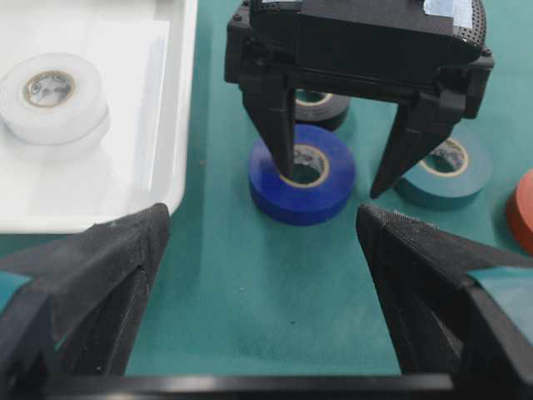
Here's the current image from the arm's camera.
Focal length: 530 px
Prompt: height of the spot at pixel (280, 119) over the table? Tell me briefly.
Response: It's 9 cm up.

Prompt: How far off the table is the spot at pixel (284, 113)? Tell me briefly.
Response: Its height is 9 cm.

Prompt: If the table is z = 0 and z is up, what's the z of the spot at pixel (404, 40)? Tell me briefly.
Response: It's 16 cm up.

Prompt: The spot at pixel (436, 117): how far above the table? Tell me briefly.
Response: It's 11 cm up.

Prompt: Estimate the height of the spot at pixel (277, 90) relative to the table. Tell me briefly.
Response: It's 11 cm up.

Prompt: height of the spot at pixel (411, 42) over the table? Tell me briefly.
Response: Its height is 16 cm.

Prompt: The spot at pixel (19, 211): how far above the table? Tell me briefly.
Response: Its height is 0 cm.

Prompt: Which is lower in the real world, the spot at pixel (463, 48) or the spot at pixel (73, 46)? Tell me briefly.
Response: It's the spot at pixel (73, 46).

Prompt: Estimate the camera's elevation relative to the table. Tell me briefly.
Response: It's 30 cm up.

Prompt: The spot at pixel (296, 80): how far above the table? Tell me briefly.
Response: Its height is 11 cm.

